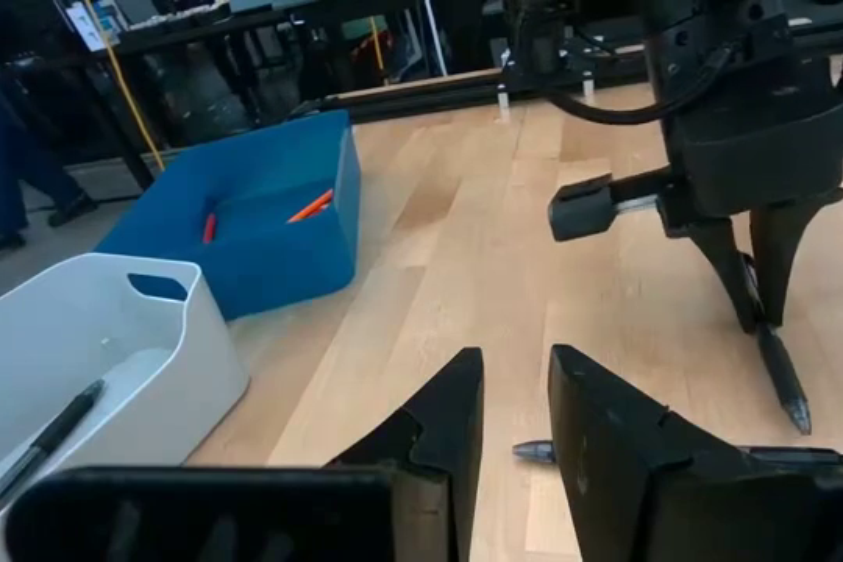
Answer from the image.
- For the white bin near <75, 330> to reach the black pen near <64, 423>, which vertical direction in the image does it need to move?
a) down
b) up
- a
- which way sideways does the black pen near <64, 423> need to go in the picture to line up with the gripper?
a) right
b) left
- a
- left or right: gripper position relative to the white bin near <75, 330> in the image?
a) right
b) left
- a
